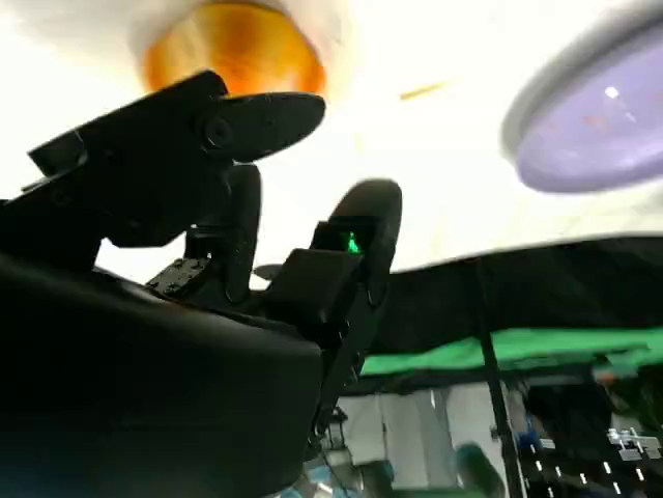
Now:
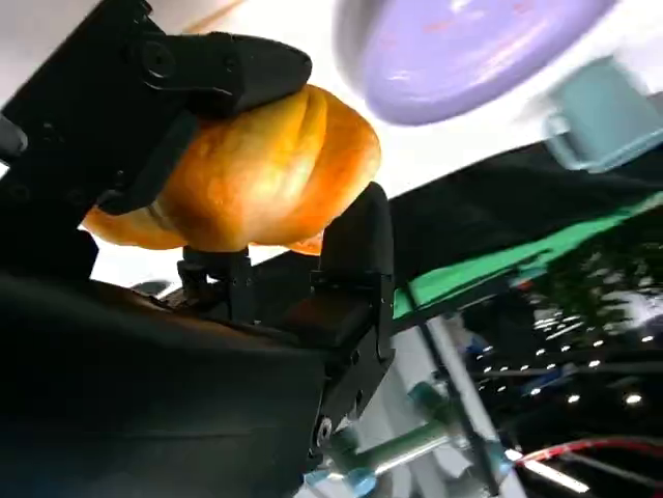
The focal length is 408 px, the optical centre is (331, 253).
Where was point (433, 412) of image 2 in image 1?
[476, 477]
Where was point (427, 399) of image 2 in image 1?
[473, 462]
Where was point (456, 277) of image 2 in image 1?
[536, 344]
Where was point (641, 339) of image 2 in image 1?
out of view
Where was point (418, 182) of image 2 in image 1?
[532, 241]
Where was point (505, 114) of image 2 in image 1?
[634, 200]
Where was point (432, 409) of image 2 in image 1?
[476, 474]
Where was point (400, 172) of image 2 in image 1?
[520, 228]
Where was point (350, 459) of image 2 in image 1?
[383, 491]
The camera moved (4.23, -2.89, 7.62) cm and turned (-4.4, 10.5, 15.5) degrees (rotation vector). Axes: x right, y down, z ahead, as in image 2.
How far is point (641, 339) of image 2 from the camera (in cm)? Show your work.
Match in image 1: out of view, so can't triangulate
Estimated depth ≈ 377.6 cm
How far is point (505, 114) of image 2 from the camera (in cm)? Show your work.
Match in image 1: (634, 200)
Lens distortion: small
With the camera's turn undone = (634, 200) rotated by (4.4, -10.5, -15.5) degrees = (510, 112)
Disparity in x = 510 − 505 = 5 px, too small to triangulate
Estimated depth ≈ 42.8 cm
